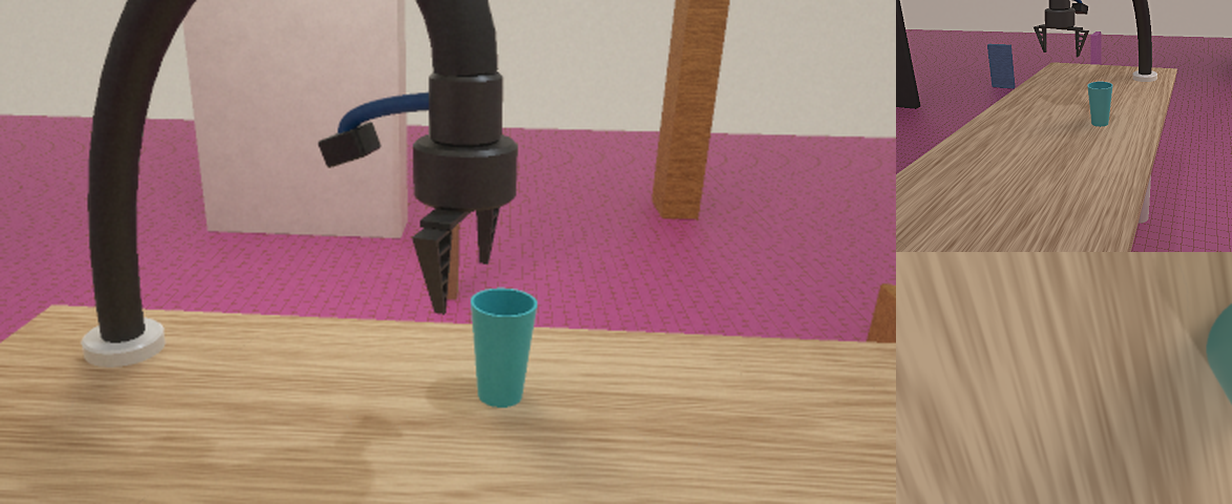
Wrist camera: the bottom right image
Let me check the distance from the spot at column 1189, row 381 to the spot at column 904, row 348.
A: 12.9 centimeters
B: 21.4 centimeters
A
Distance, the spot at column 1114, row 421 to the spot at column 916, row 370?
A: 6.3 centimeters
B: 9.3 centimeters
B
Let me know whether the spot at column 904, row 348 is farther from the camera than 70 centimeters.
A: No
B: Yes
A
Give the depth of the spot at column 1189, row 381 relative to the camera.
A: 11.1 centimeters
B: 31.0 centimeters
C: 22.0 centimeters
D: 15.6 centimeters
B
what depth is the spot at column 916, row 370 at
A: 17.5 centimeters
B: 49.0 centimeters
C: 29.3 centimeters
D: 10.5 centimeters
C
